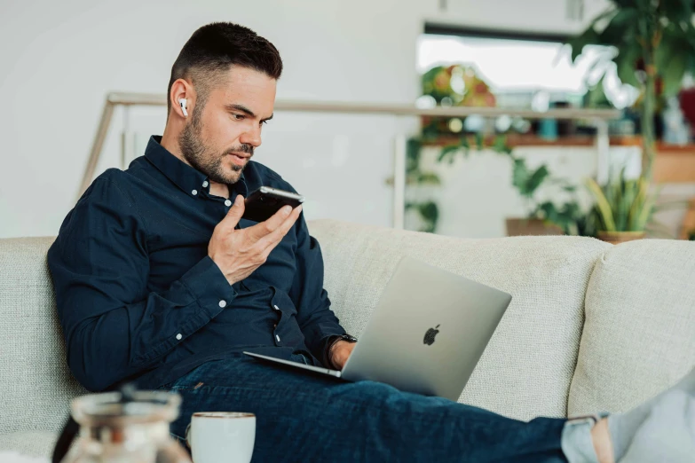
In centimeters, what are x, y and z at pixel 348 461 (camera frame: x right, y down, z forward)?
(0, 33, 117)

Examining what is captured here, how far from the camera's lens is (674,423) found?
3.21ft

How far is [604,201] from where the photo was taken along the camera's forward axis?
3654 millimetres

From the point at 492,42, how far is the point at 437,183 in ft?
9.12

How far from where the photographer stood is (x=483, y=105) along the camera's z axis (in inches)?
213

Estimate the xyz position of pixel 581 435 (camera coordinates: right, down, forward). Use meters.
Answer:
(0.28, 0.25, 0.98)

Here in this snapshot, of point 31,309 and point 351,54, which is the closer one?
point 31,309

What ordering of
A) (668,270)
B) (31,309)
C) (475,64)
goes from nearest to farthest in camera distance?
(668,270) < (31,309) < (475,64)

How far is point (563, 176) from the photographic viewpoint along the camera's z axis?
4246mm

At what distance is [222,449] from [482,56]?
238 inches

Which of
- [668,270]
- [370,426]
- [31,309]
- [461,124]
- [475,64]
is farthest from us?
[475,64]

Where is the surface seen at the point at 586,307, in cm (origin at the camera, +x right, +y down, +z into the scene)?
(44, 14, 151)

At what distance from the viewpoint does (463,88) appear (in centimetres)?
545

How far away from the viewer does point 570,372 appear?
5.02 feet

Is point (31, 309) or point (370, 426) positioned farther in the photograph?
point (31, 309)

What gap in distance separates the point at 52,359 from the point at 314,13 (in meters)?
4.41

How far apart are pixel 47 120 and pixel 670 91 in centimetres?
358

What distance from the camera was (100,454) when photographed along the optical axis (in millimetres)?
493

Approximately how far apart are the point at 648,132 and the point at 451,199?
3.78ft

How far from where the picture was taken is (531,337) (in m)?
1.53

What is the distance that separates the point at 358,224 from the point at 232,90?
20.6 inches

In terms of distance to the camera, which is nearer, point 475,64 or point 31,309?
point 31,309

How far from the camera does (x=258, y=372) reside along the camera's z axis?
54.9 inches
